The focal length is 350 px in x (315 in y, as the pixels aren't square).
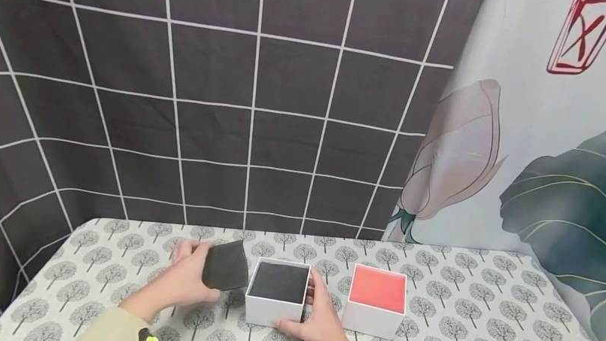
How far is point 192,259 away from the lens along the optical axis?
0.503 m

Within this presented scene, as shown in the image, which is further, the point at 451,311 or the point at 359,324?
the point at 451,311

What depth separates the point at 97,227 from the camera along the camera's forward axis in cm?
72.0

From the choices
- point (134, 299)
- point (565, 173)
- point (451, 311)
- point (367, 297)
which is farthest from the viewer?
point (565, 173)

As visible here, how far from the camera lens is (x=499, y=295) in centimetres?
66.5

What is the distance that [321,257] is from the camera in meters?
0.719

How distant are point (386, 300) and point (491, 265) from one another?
1.113ft

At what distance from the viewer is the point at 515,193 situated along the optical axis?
2.324 ft

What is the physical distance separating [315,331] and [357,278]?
0.117m

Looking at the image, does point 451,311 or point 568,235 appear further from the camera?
point 568,235

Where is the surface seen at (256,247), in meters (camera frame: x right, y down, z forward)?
(-0.097, 0.180, 0.726)

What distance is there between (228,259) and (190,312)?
0.416ft

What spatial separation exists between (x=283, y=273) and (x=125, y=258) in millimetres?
307

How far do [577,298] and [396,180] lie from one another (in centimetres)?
43.6

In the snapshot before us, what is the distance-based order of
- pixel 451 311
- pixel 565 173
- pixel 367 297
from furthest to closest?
pixel 565 173, pixel 451 311, pixel 367 297

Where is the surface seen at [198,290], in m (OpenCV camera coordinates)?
(-0.142, 0.182, 0.467)

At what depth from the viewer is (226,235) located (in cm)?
73.6

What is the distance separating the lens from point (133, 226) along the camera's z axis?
732 mm

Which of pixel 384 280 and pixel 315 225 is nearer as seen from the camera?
pixel 384 280

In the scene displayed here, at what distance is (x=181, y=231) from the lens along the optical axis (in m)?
0.738

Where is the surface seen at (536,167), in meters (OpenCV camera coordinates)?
(0.458, -0.006, 0.687)

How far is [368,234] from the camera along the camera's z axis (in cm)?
76.4

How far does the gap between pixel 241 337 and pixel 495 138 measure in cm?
57.7
